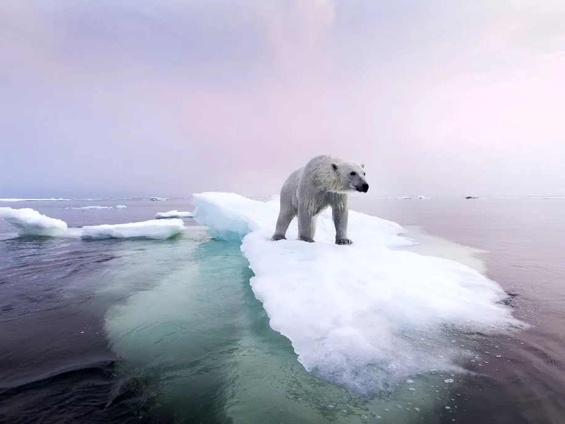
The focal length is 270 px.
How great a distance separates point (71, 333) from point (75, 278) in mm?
2708

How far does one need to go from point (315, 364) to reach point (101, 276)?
188 inches

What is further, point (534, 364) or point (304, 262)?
point (304, 262)

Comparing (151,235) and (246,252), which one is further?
(151,235)

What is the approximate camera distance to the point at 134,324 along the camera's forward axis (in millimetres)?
2951

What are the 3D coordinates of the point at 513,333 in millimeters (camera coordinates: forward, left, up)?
(2357, -2035, -1071)

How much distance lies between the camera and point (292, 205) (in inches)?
220

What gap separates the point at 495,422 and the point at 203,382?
1.76m

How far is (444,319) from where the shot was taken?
2.56 metres

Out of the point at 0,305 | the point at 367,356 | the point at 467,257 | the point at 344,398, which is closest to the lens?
the point at 344,398

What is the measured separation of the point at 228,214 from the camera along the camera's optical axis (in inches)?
347

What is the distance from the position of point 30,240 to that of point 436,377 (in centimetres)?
1281

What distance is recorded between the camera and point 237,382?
1.90 metres

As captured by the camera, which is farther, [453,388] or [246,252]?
[246,252]

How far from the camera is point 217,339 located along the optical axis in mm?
2553

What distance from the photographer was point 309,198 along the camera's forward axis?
4.81m

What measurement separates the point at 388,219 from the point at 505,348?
15.3m

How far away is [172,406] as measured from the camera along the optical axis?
1.67 m

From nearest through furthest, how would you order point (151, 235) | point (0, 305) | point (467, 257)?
point (0, 305) < point (467, 257) < point (151, 235)

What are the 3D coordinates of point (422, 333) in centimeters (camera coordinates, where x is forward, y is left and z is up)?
(236, -123, -107)

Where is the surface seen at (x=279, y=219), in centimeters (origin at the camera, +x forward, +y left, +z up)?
(577, 7, -16)

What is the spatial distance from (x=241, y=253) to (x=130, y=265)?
2644mm

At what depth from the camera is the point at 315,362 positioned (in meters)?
1.99
